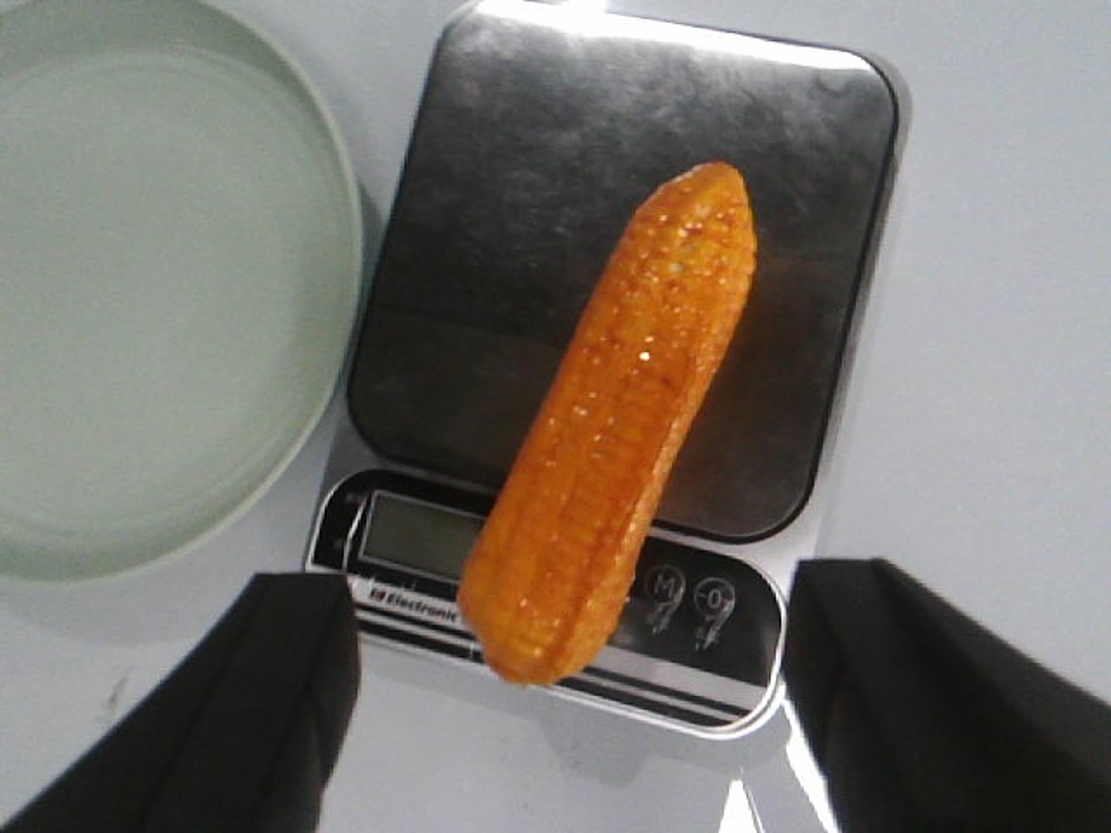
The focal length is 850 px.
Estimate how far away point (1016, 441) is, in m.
0.262
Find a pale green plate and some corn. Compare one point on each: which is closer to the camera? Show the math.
Pale green plate: pixel (183, 226), depth ≈ 30.1 cm
Corn: pixel (549, 571), depth ≈ 20.2 cm
Depths: 20.2 < 30.1
Answer: corn
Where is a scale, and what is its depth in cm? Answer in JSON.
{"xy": [561, 111], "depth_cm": 25.3}
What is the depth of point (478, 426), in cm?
24.9
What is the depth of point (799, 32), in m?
0.282
